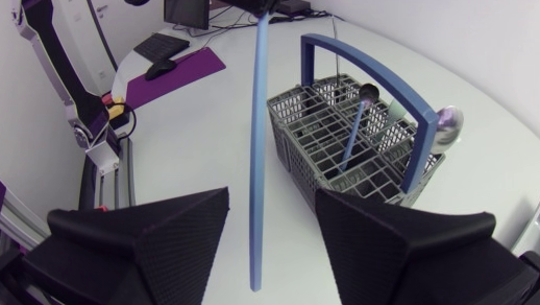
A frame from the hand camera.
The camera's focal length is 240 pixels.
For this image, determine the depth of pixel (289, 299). 264 millimeters
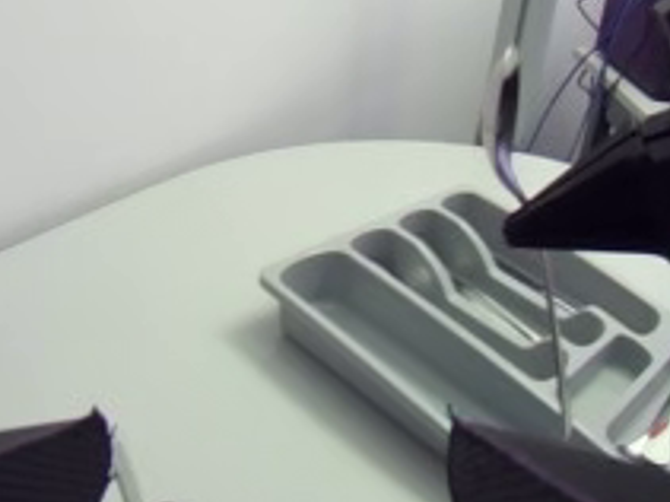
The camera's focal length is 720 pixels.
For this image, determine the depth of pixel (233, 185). 836 millimeters
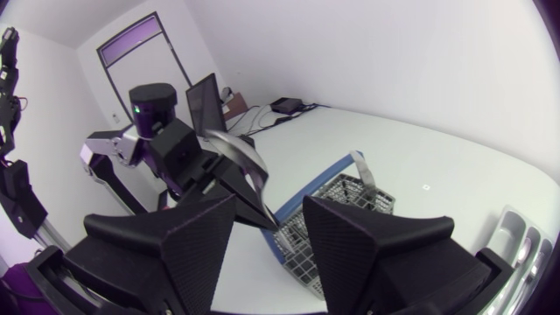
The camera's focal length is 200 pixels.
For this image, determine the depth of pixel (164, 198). 2619 millimeters
